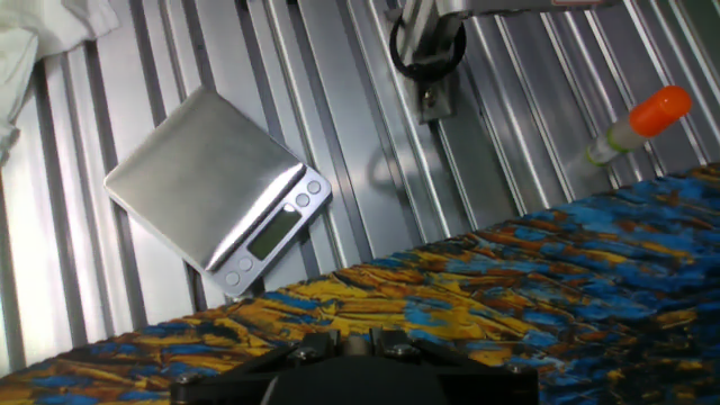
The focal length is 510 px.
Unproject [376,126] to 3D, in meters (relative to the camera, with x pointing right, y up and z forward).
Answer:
(0.010, 0.055, 0.391)

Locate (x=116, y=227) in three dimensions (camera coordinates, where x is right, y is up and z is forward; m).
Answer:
(-0.171, -0.021, 0.355)

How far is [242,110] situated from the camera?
15.11 inches

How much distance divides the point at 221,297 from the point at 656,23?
1.360ft

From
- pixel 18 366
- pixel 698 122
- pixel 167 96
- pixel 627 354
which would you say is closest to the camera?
pixel 18 366

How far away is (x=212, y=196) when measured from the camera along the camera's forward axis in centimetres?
35.0

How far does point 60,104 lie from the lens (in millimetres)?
375

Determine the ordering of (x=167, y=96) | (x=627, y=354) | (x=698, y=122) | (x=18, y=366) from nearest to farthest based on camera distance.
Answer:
(x=18, y=366) → (x=627, y=354) → (x=167, y=96) → (x=698, y=122)

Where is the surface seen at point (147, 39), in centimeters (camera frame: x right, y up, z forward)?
(-16.6, 12.2, 39.4)

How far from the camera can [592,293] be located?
366 mm

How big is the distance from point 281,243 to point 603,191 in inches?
9.60

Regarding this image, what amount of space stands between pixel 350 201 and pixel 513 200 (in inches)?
4.81

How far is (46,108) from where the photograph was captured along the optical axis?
0.374 metres

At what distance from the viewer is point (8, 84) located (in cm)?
37.0

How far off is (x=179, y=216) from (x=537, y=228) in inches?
10.02

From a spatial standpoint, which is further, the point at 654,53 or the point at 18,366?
the point at 654,53

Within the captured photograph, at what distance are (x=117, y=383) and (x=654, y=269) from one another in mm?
379

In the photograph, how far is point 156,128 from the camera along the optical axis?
359 mm

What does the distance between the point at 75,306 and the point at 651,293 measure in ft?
1.315

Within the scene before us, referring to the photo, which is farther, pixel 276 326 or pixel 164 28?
pixel 164 28

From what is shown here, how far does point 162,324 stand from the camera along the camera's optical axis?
0.339 m

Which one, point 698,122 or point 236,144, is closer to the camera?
point 236,144

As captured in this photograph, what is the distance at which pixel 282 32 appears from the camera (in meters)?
0.403
